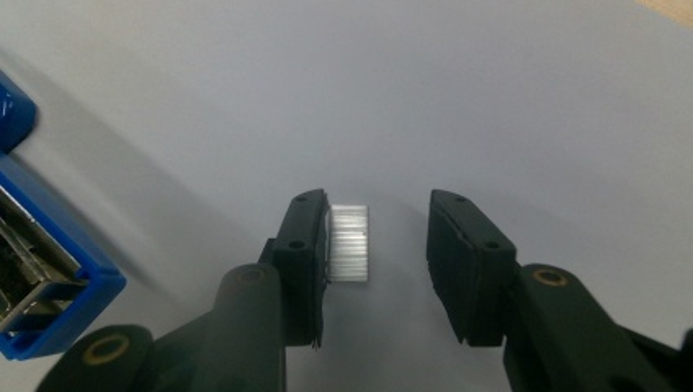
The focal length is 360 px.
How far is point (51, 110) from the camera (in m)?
0.133
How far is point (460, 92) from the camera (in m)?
0.132
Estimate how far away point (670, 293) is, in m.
0.110
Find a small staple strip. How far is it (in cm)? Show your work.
Position in the image: (348, 244)
Edges: (348, 204), (348, 281)
Size in pixels = 281 - 204 = 77 px
Actual size ≈ 2.5 cm
Depth = focal length · actual size / size in pixels = 360 · 2.5 / 77 = 11.7 cm
